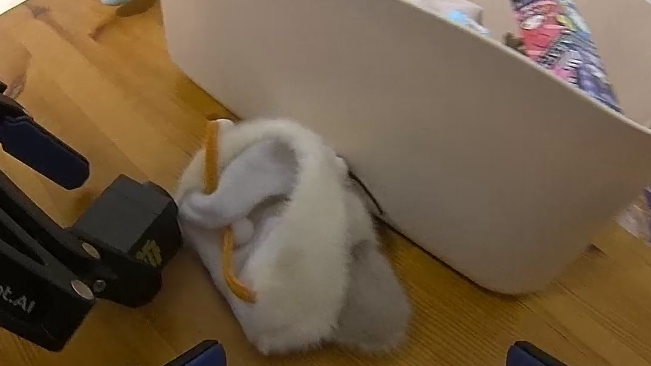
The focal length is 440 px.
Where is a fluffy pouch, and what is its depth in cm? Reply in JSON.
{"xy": [296, 235], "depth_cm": 15.4}
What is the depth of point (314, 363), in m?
0.168
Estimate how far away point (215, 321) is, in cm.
16.7
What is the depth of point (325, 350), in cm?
17.1
